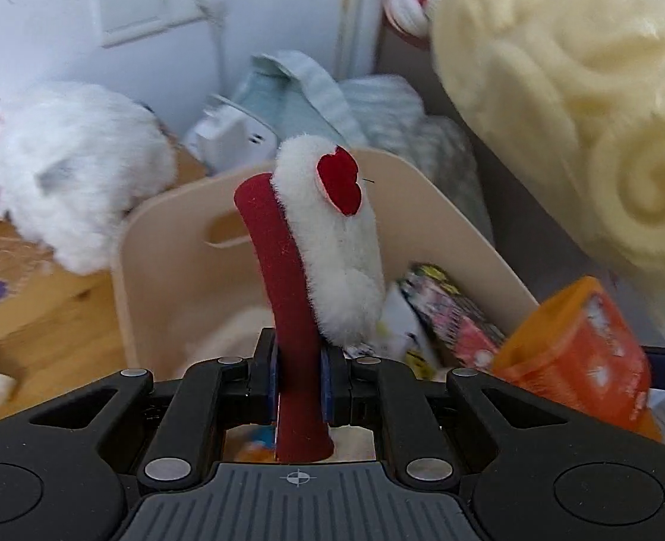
[INFO] depth reading for the spot at pixel (663,109): 0.196 metres
[INFO] depth to the spot at pixel (325,75): 0.505 metres
[INFO] more remote of the spot at pixel (397,137) and the spot at pixel (590,289): The spot at pixel (397,137)
[INFO] the spot at pixel (140,308) camera distance: 0.237 metres
[INFO] the spot at pixel (318,160) z distance from camera: 0.139 metres
[INFO] viewer distance to the spot at pixel (152,461): 0.062 metres
